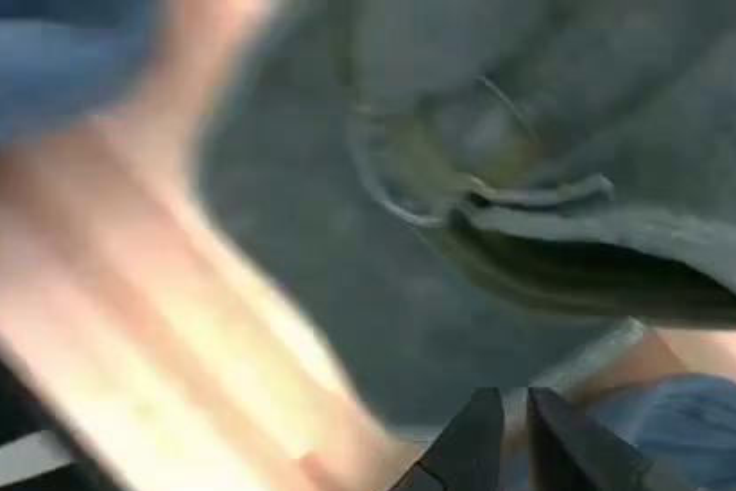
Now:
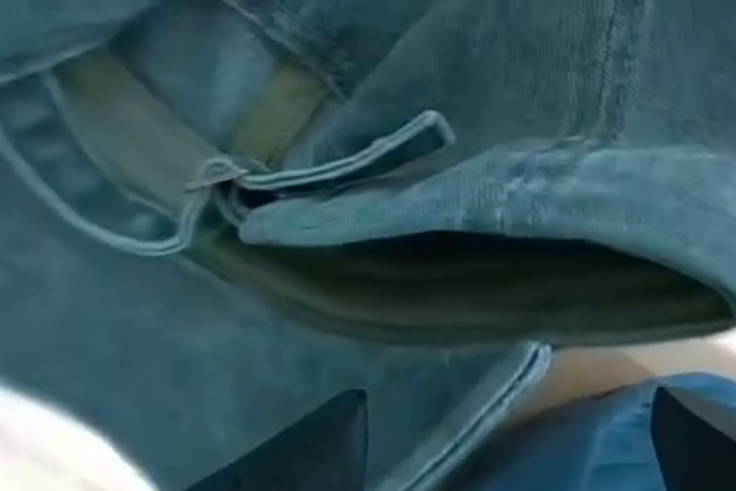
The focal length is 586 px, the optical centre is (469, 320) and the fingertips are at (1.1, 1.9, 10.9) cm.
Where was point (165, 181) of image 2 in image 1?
[427, 185]
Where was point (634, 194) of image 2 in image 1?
[712, 245]
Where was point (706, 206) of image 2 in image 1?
out of view
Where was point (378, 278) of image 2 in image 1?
[540, 269]
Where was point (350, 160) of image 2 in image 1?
[549, 195]
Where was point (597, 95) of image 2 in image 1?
[704, 190]
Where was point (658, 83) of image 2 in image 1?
out of view
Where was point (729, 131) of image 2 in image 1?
out of view
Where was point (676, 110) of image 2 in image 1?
out of view
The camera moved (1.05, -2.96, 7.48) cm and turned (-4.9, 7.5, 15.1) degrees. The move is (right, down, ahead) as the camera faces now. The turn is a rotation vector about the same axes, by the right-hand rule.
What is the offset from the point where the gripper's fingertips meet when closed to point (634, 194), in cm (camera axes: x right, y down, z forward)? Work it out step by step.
Match in image 1: (712, 245)
Lens distortion: small
Without the rotation = (712, 245) rotated by (4.9, -7.5, -15.1) degrees = (597, 148)
Shift in y = 148 − 194 = -46 px
Pixels from centre = 148 − 320 = -172 px
Depth = (focal length × move down − pixels from centre × move ahead) ÷ shift = (586 × (-2.96) − (-172) × 7.48) ÷ (-46) = (-1734.56 − (-1286.56)) ÷ (-46) = -448 ÷ (-46) = 9.7 cm
Right of the camera = (x − centre x) × depth ÷ focal length = (634 − 469) × 9.7 ÷ 586 = 2.7 cm
Down from the camera = (y − centre y) × depth ÷ focal length = (194 − 320) × 9.7 ÷ 586 = -2.1 cm
From the fingertips = (right, down, depth) − fingertips = (2.7, -2.1, 9.7) − (1.1, 1.9, 10.9) = (1.6, -4.0, -1.2) cm
Would the fingertips close on that exact spot? no
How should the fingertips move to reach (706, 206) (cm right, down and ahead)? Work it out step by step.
Match in image 1: out of view, so can't triangulate
Depth by eye ≈ 10.2 cm
Right of the camera = (x − centre x) × depth ÷ focal length = (706 − 469) × 10.2 ÷ 586 = 4.1 cm
Down from the camera = (y − centre y) × depth ÷ focal length = (206 − 320) × 10.2 ÷ 586 = -2.0 cm
From the fingertips = (right, down, depth) − fingertips = (4.1, -2.0, 10.2) − (1.1, 1.9, 10.9) = (3.0, -3.9, -0.7) cm
Would the fingertips close on that exact spot? no
